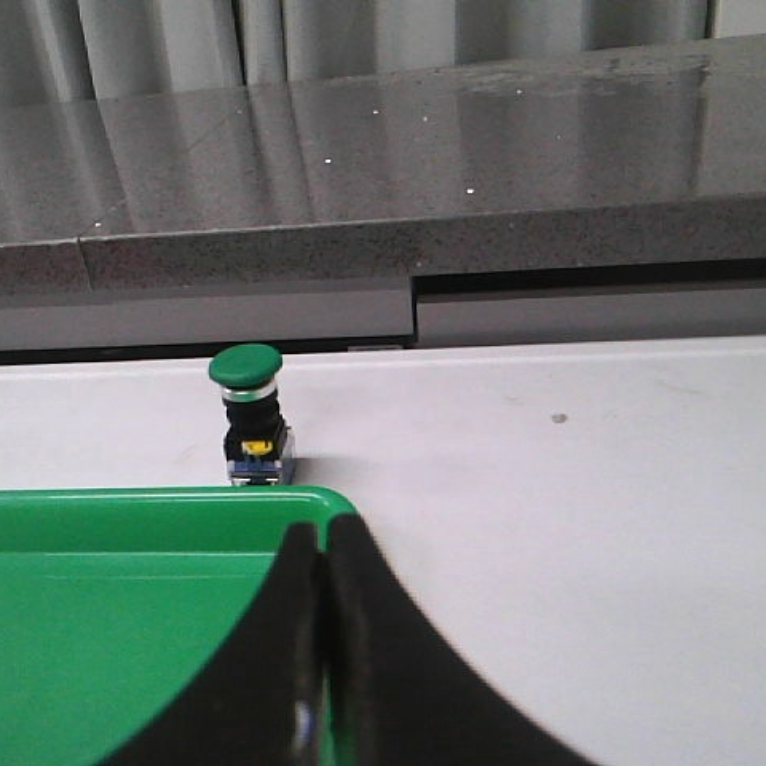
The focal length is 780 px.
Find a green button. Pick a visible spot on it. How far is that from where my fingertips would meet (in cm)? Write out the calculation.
Where the fingertips would meet: at (337, 580), depth ≈ 11.7 cm
Green button: at (246, 366), depth ≈ 39.7 cm
Forward = object depth - fingertip depth = 39.7 - 11.7 = 28.0 cm
Right of the fingertips ≈ -3.9 cm
Down from the fingertips ≈ -3.1 cm
Distance = √(forward² + right² + down²) = √(28.0² + (-3.9)² + (-3.1)²) = 28.4 cm
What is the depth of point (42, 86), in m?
1.246
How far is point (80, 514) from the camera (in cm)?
39.7
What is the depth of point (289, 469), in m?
0.429
